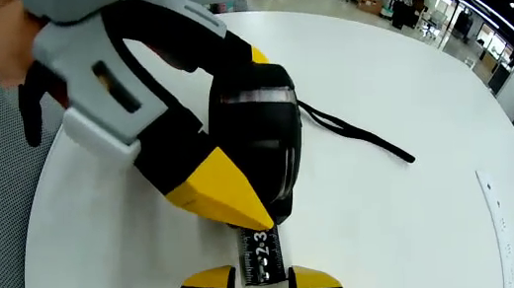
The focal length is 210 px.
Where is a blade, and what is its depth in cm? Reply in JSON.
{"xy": [262, 257], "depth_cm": 11.8}
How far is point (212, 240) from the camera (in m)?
0.132
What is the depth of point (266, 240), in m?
0.123
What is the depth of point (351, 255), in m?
0.129
